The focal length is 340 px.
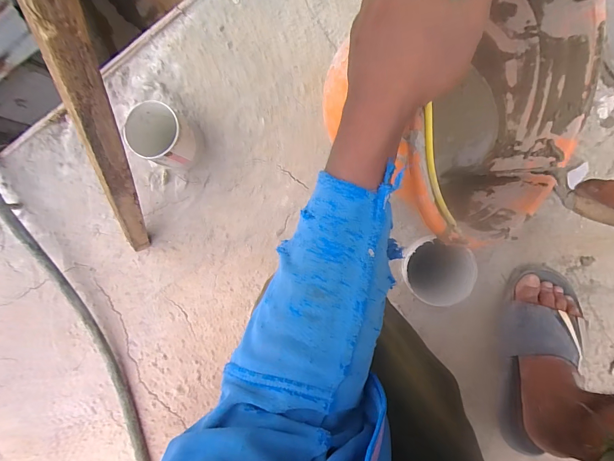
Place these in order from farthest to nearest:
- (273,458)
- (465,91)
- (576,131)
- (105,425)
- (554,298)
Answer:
(105,425) → (554,298) → (465,91) → (576,131) → (273,458)

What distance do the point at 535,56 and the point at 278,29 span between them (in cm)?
40.0

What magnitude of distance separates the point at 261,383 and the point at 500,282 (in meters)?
0.48

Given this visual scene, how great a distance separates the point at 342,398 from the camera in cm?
24.7

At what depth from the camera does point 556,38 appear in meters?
0.39

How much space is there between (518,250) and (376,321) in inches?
16.51

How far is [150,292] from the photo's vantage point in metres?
0.64

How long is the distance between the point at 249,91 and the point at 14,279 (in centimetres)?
58.5

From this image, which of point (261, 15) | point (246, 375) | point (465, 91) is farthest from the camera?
point (261, 15)

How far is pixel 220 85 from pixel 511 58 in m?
0.46

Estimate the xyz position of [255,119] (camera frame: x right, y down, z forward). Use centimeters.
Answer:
(-9.2, -19.8, 60.5)

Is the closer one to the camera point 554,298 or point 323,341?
point 323,341

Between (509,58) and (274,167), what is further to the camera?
(274,167)

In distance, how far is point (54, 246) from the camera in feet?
2.05

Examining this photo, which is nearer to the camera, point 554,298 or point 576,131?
point 576,131

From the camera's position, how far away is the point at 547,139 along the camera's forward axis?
44.2cm

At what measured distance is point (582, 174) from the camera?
1.721 feet

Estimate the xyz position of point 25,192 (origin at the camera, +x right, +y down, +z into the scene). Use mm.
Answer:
(-539, -73, 649)

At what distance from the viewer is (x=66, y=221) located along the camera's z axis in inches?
25.49

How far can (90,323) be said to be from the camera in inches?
24.63

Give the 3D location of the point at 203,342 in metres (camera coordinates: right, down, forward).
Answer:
(-0.196, 0.213, 0.645)

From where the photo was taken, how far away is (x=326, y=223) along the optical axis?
0.24 meters

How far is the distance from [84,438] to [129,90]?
68.9 cm
